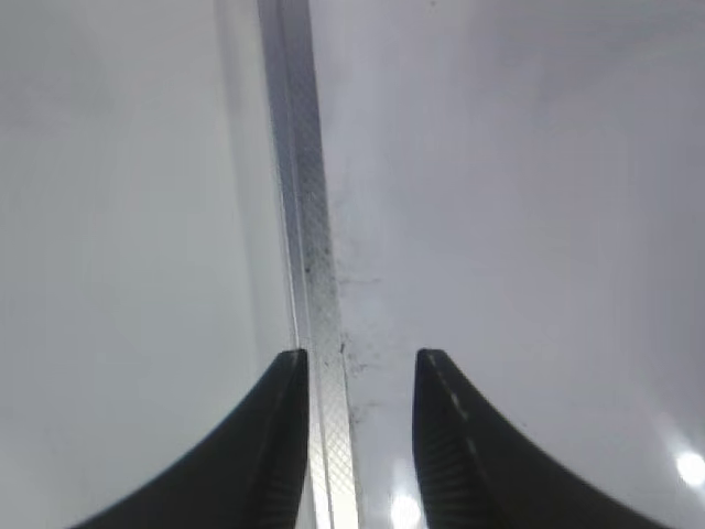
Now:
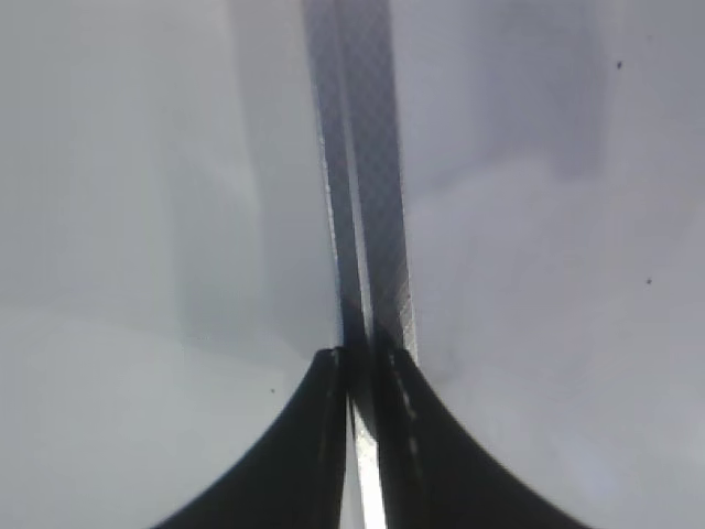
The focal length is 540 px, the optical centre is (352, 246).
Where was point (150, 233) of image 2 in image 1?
[154, 111]
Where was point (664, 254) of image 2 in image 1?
[494, 137]
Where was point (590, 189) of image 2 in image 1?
[445, 91]
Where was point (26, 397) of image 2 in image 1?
[63, 225]
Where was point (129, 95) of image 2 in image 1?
[144, 15]
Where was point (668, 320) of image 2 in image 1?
[498, 183]
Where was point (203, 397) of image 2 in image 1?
[187, 231]
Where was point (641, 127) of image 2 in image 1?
[476, 51]
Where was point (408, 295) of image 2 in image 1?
[326, 157]
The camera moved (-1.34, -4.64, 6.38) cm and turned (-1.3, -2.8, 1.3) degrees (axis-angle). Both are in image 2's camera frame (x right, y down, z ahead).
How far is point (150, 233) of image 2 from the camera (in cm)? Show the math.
In image 1: (154, 111)
Lens distortion: small
With the camera's turn undone = (154, 111) rotated by (1.3, 2.8, -1.3) degrees = (179, 104)
Parallax in y = 104 - 233 = -129 px
Pixels from centre = 104 - 246 = -142 px
Depth = (focal length * move down - pixels from centre * move ahead) / parallax = (540 * (-4.64) - (-142) * 6.38) / (-129) = (-2505.6 - (-905.96)) / (-129) = -1599.64 / (-129) = 12.4 cm
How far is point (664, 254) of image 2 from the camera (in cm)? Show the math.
In image 1: (494, 137)
Lens distortion: small
With the camera's turn undone = (494, 137) rotated by (1.3, 2.8, -1.3) degrees = (521, 119)
Parallax in x = 521 - 664 = -143 px
Pixels from centre = 521 - 352 = 169 px
Depth = (focal length * move right - pixels from centre * move ahead) / parallax = (540 * (-1.34) - 169 * 6.38) / (-143) = (-723.6 - 1078.22) / (-143) = -1801.82 / (-143) = 12.6 cm
